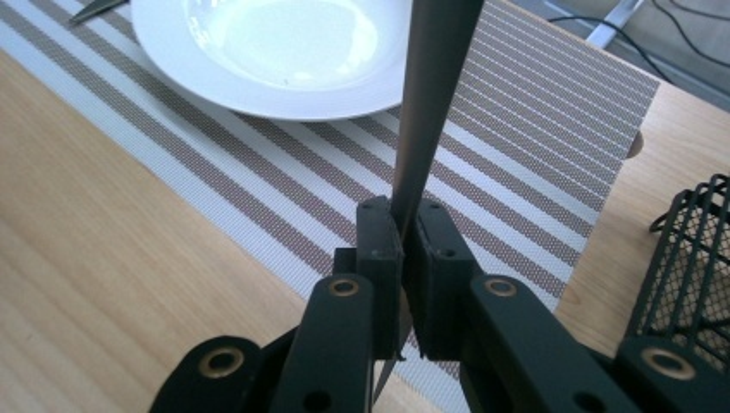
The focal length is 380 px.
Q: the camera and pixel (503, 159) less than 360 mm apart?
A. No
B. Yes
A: B
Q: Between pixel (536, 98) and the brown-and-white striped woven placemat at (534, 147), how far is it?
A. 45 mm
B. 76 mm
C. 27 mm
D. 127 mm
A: A
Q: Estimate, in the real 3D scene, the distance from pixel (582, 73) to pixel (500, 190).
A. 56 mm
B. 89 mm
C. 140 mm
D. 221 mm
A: C
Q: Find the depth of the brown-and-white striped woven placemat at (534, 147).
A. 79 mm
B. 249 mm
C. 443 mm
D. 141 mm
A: B
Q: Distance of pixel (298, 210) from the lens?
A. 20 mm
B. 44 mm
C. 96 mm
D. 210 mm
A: D
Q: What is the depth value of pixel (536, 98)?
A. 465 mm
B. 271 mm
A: B
